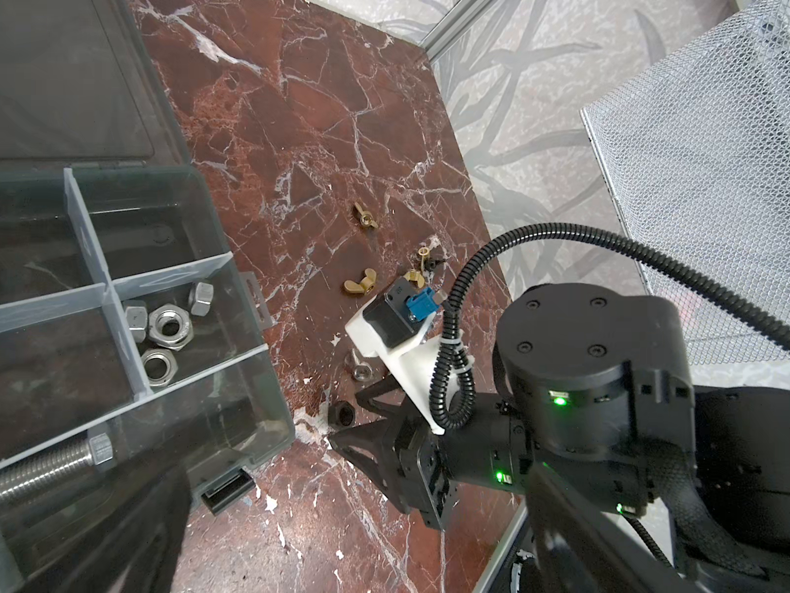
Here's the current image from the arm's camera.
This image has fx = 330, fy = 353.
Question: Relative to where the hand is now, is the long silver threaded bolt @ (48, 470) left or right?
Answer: Left

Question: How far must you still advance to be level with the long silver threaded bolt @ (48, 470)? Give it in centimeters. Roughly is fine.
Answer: 6 centimeters

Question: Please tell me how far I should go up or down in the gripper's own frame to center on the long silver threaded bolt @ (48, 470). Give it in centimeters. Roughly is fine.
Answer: 7 centimeters down

